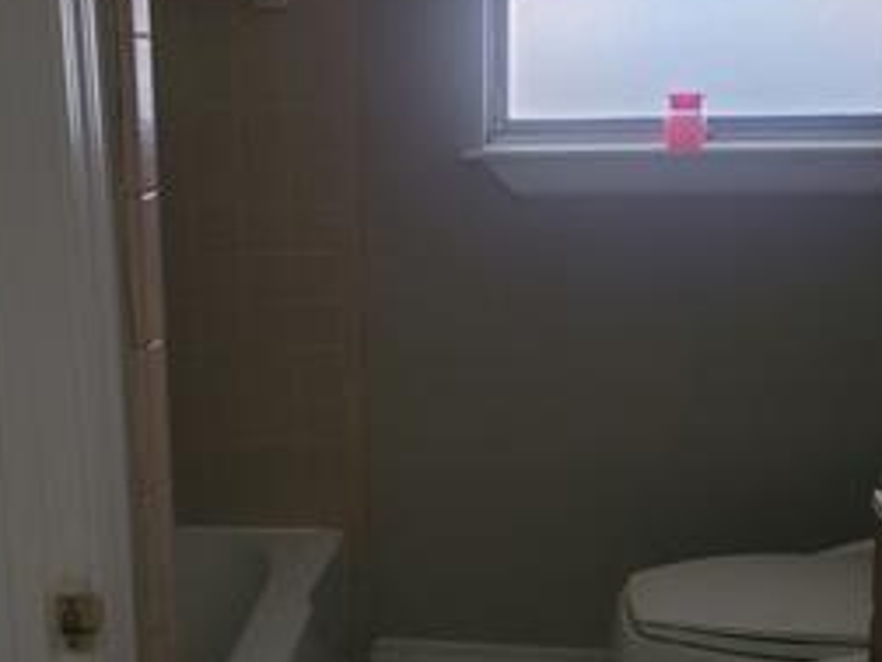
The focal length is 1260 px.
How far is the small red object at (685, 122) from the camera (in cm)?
260.2
